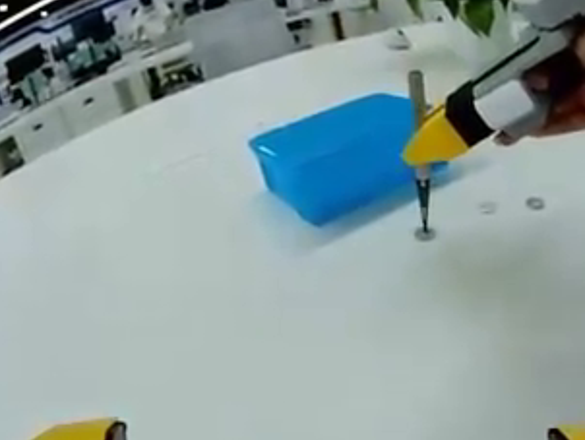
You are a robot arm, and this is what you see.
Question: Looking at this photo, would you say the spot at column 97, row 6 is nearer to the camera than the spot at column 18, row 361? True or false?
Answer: false

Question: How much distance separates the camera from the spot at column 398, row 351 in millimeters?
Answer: 216 millimeters

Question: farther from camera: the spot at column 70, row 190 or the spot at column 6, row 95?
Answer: the spot at column 6, row 95

